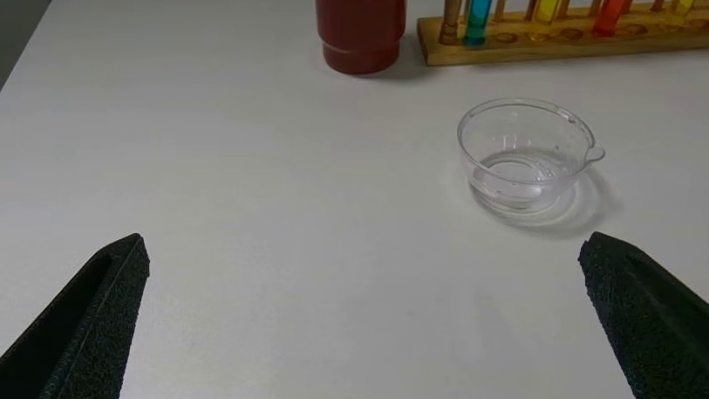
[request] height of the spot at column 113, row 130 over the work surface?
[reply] Measured up from the work surface, the spot at column 113, row 130 is at 0 mm.
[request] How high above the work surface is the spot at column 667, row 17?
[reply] Relative to the work surface, the height of the spot at column 667, row 17 is 18 mm.
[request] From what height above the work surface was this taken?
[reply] The lens's height over the work surface is 280 mm.
